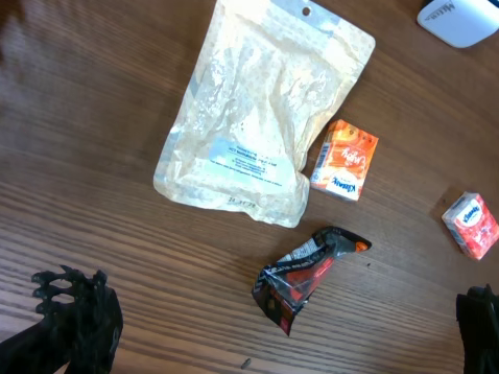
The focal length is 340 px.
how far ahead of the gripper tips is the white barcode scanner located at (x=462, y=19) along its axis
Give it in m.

~0.363 meters

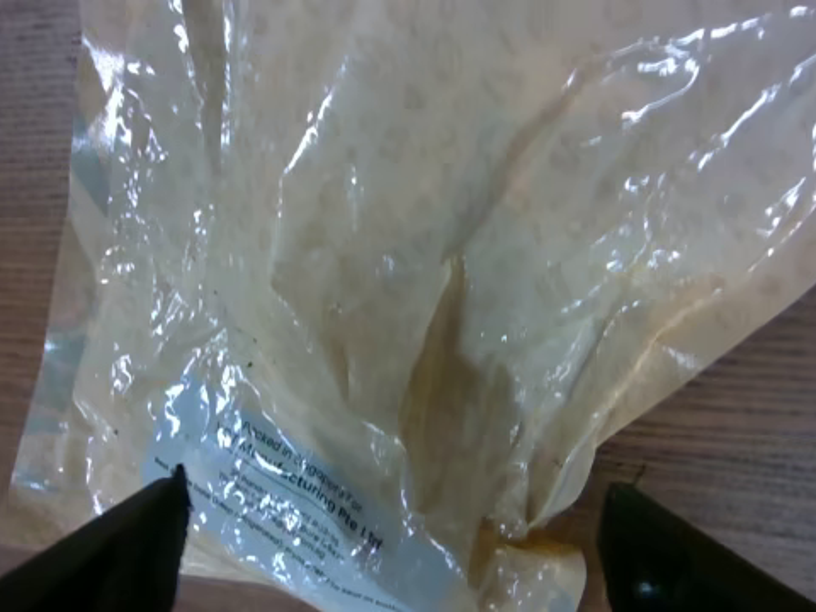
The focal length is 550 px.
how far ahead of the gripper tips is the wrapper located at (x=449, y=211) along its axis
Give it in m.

~0.036 meters

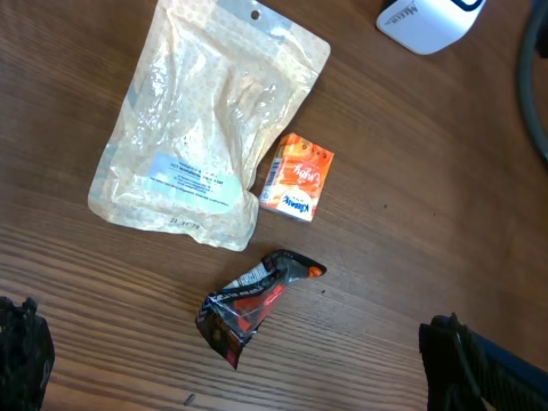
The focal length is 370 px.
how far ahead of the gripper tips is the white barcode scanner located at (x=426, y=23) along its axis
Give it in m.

~0.363 meters

